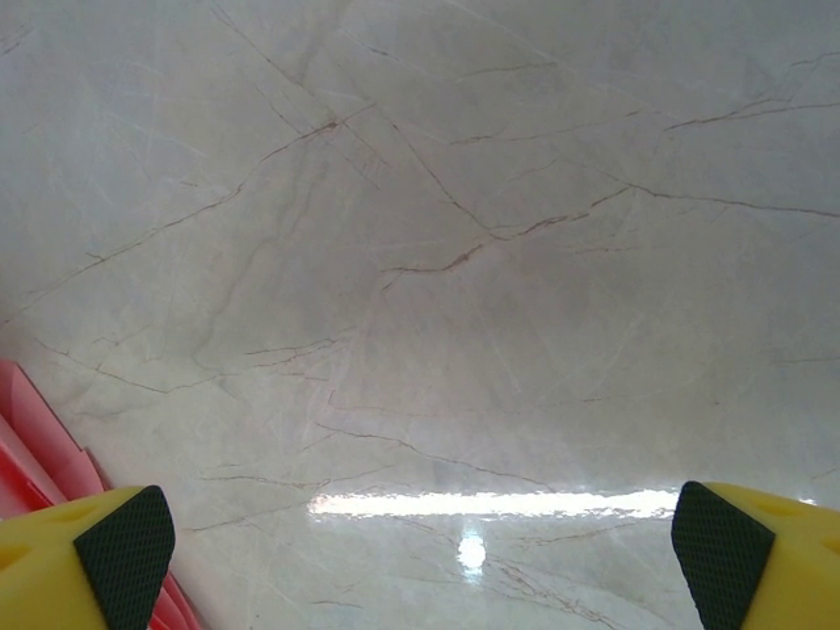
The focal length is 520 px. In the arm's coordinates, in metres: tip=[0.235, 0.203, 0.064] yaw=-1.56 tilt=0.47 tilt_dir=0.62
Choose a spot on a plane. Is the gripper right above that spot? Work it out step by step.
Plane: at (24, 460)
Where the gripper would land: (475, 424)
Gap right in the image: about -0.162 m
Gap up in the image: about -0.021 m
Image right, in the arm's axes = (cos(yaw), sin(yaw)) = (cos(-1.56), sin(-1.56)) = (0.011, -1.000)
Image up, in the arm's axes = (-sin(yaw), cos(yaw)) = (1.000, 0.011)
Move = gap right * image right + gap up * image up = -0.162 * (0.011, -1.000) + (-0.021) * (1.000, 0.011) = (-0.023, 0.162) m
Goal = tip + move = (0.235, 0.203) + (-0.023, 0.162) = (0.212, 0.365) m
Length of the move = sqrt((-0.023)^2 + 0.162^2) = 0.164 m
Lined up (within 0.02 m)? 0.164 >= 0.02, so no
